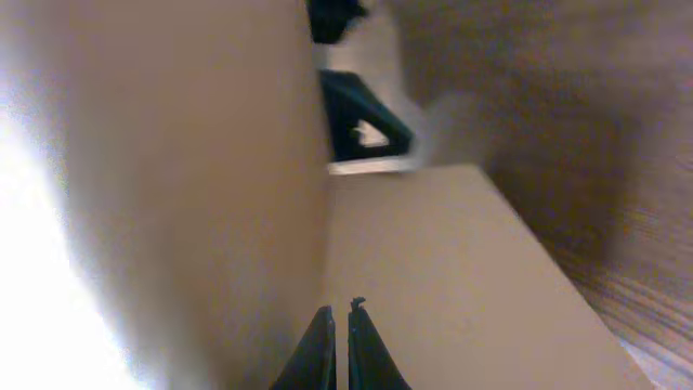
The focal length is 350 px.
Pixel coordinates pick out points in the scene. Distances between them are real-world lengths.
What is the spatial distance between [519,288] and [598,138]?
88 millimetres

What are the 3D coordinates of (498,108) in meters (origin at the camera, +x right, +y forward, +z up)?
(0.097, 0.219, 0.053)

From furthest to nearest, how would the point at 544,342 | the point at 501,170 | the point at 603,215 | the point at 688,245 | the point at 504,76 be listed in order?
the point at 501,170 → the point at 504,76 → the point at 603,215 → the point at 688,245 → the point at 544,342

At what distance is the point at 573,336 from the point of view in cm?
12.5

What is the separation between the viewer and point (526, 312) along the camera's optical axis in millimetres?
135

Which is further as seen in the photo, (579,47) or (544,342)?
(579,47)

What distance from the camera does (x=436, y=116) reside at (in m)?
0.273

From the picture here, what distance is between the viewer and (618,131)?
0.161 m

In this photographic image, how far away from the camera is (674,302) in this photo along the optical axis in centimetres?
16.1

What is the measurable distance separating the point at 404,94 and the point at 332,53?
0.142 meters

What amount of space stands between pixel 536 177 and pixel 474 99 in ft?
0.214

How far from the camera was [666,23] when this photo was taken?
13.7 cm

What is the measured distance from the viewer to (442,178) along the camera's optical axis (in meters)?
0.221

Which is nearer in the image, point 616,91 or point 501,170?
point 616,91

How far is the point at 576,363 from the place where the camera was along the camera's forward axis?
0.118 m

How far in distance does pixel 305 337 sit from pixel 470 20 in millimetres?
219

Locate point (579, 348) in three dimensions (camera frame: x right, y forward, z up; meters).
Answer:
(0.083, 0.122, -0.054)

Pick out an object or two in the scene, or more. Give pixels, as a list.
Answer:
- cardboard (433, 271)
